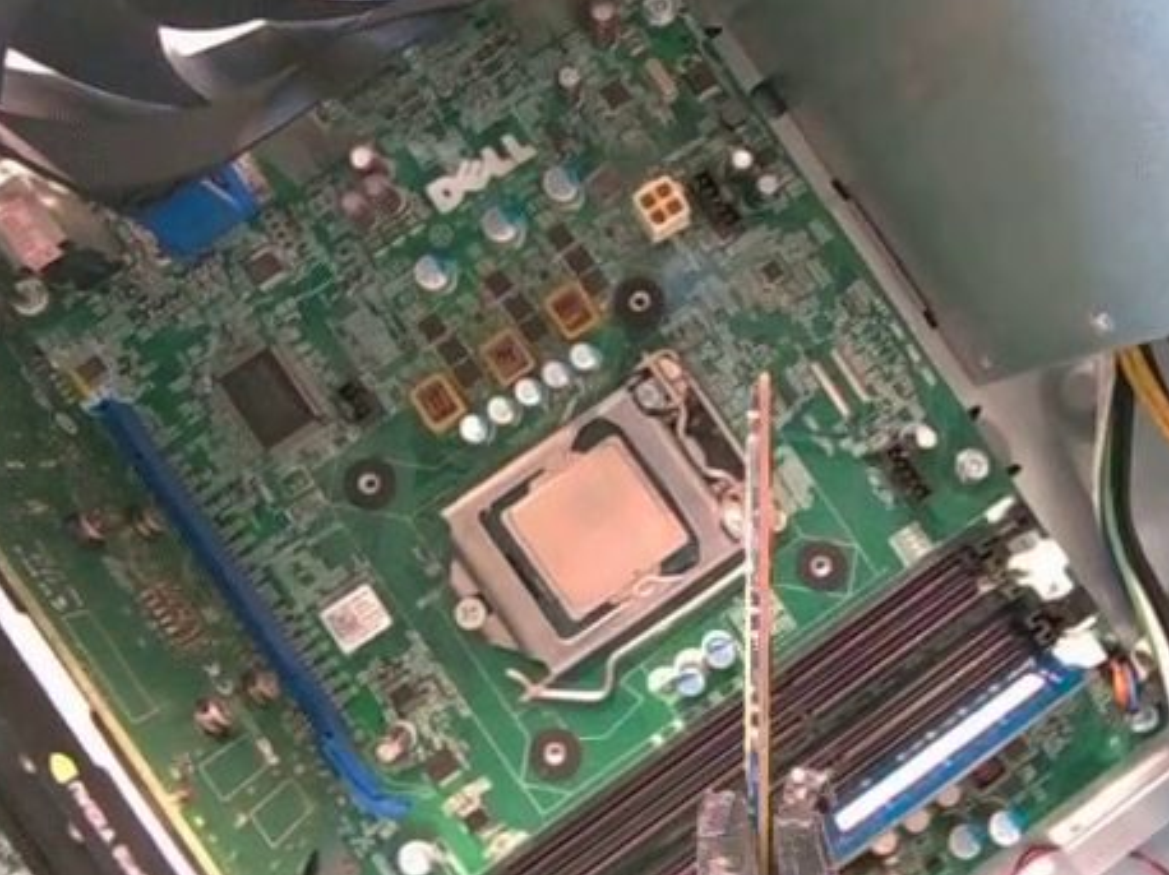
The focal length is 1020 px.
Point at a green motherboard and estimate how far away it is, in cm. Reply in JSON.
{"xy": [442, 389], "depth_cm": 22.8}
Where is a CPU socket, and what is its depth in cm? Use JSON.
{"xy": [590, 539], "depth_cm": 22.9}
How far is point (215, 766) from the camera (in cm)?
17.4
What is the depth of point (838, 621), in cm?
23.5
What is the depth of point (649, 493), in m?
0.231
